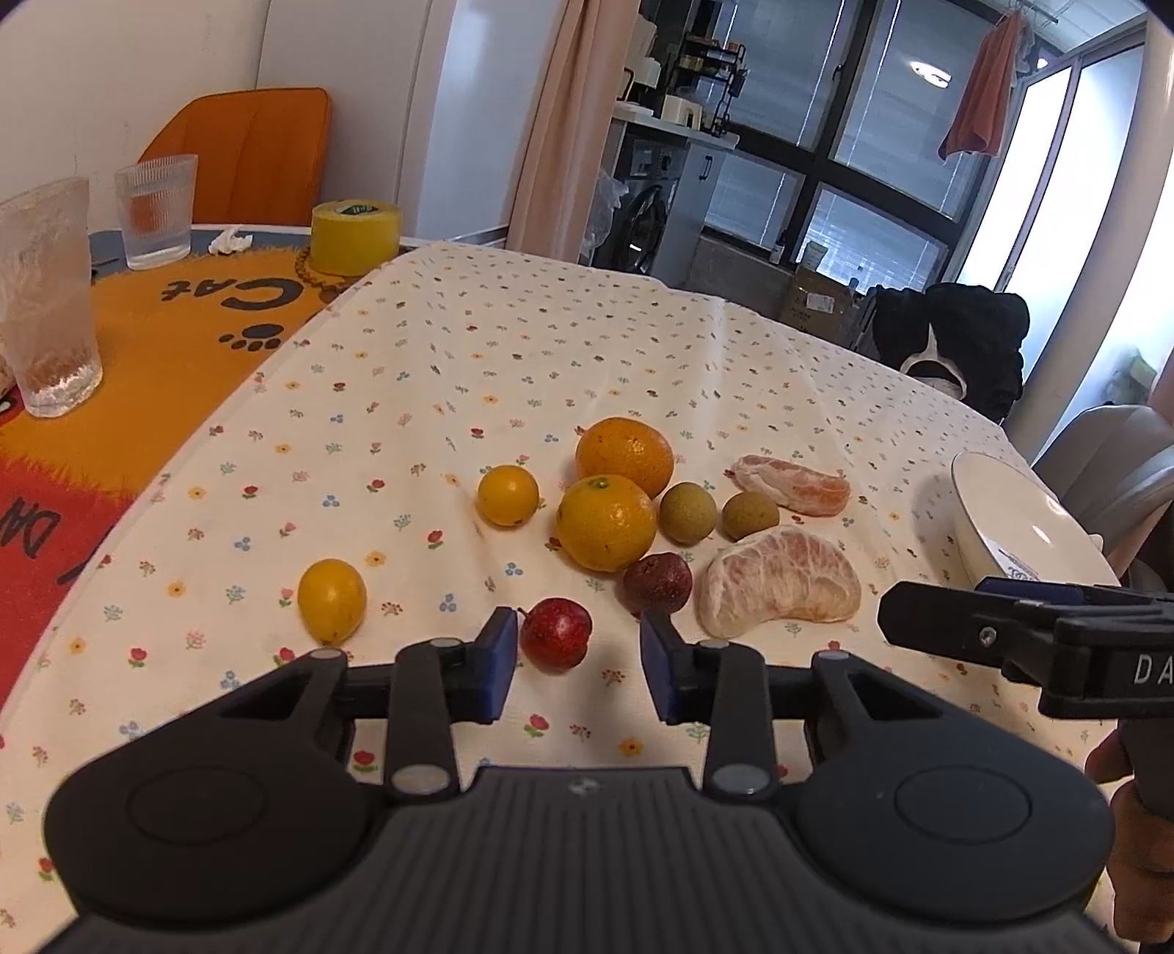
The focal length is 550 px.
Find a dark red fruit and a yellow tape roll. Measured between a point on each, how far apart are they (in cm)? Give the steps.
Dark red fruit: at (658, 581), depth ≈ 20.1 cm
Yellow tape roll: at (356, 233), depth ≈ 37.9 cm
Difference across the image ≈ 32.1 cm
Depth difference = 37.9 − 20.1 = 17.8 cm
Total distance = √(difference across the image² + depth difference²) = √(32.1² + 17.8²) = 36.7 cm
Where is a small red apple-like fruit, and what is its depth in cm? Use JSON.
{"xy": [556, 630], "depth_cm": 17.3}
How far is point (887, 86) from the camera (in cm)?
179.8
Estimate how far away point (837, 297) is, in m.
2.242
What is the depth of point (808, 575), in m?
0.228
